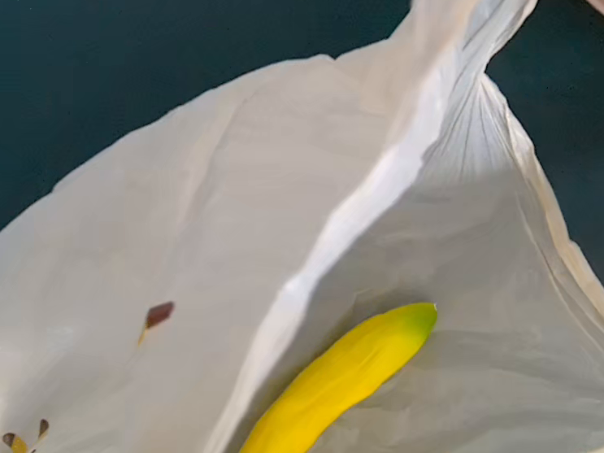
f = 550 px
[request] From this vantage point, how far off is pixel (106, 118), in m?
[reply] 0.301m
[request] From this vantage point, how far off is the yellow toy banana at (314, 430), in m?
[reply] 0.259m
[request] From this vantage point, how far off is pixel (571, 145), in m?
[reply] 0.301m
